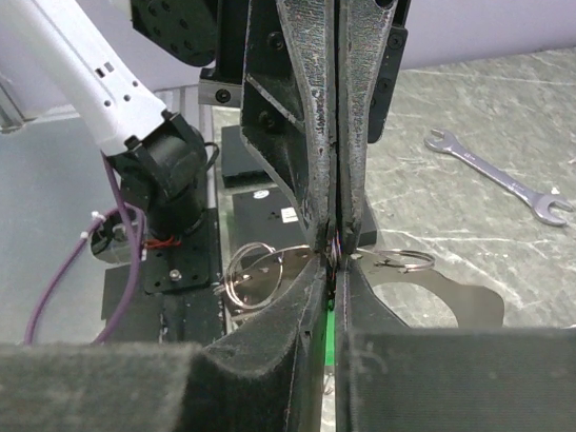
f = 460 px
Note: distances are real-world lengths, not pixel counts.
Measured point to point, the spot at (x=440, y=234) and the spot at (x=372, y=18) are 17.0 inches apart.
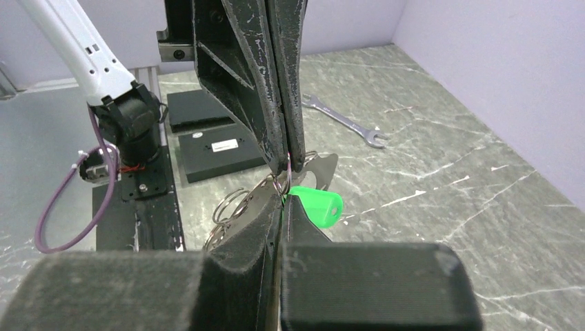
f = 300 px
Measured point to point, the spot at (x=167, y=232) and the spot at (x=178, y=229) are 0.6 inches apart.
